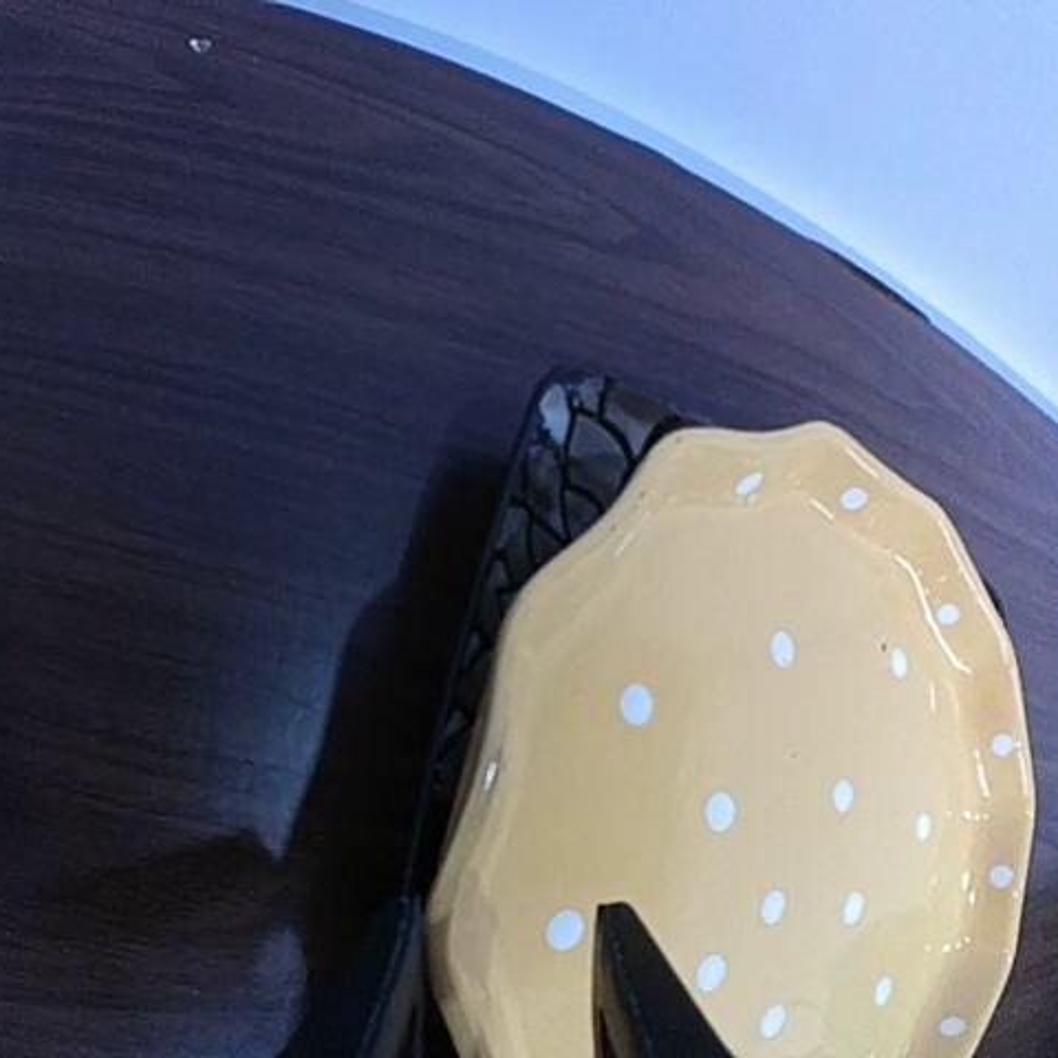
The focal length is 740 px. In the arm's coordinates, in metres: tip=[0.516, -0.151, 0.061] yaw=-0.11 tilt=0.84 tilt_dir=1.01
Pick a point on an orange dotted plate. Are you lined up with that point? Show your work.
Orange dotted plate: pixel (750, 737)
Spot straight below the gripper: (496, 930)
Offset right in the picture ≈ 0.064 m
Offset up in the picture ≈ 0.030 m
Picture right, in the arm's axes = (cos(yaw), sin(yaw)) = (cos(-0.11), sin(-0.11)) = (0.994, -0.110)
Picture up, in the arm's axes = (-sin(yaw), cos(yaw)) = (0.110, 0.994)
Move = offset right × picture right + offset up × picture up = 0.064 × (0.994, -0.110) + 0.030 × (0.110, 0.994) = (0.067, 0.023) m
New position = tip + move = (0.516, -0.151) + (0.067, 0.023) = (0.583, -0.128) m
Length of the move = √(0.067² + 0.023²) = 0.071 m
Lined up (within 0.02 m)? 0.071 ≥ 0.02, so no
